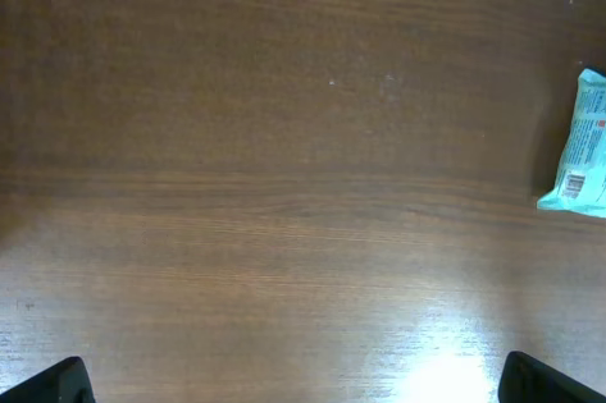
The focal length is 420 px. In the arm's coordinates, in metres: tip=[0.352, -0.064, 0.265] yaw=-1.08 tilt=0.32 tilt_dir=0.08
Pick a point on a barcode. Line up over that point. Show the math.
Barcode: at (574, 181)
Spot straight below the gripper: (255, 219)
Error right in the image ~ 0.282 m
Error up in the image ~ 0.038 m
Image right, in the arm's axes = (cos(yaw), sin(yaw)) = (cos(-1.08), sin(-1.08)) = (0.471, -0.882)
Image up, in the arm's axes = (-sin(yaw), cos(yaw)) = (0.882, 0.471)
Move = error right * image right + error up * image up = 0.282 * (0.471, -0.882) + 0.038 * (0.882, 0.471) = (0.166, -0.231) m
New position = tip + move = (0.352, -0.064) + (0.166, -0.231) = (0.518, -0.295) m
Distance to move = sqrt(0.166**2 + (-0.231)**2) = 0.284 m
Lined up already (within 0.02 m)? 0.284 >= 0.02, so no
